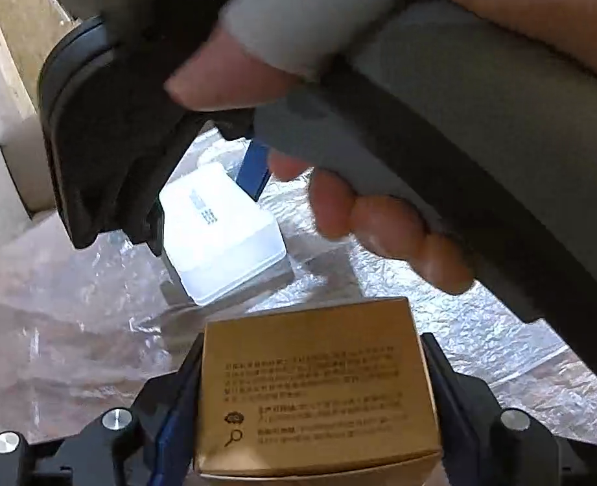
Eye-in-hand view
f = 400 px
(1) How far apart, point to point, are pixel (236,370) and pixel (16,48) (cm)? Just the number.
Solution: 173.9
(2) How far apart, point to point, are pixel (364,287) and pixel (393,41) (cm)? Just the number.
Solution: 13.9
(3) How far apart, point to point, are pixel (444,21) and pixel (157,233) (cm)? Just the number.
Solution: 14.7
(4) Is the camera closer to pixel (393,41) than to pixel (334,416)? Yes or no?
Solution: yes
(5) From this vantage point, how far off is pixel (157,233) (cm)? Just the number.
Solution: 16.6
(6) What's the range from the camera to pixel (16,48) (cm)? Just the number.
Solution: 115.6
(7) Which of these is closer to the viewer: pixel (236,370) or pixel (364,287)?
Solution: pixel (236,370)
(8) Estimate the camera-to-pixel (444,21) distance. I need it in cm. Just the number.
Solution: 4.6
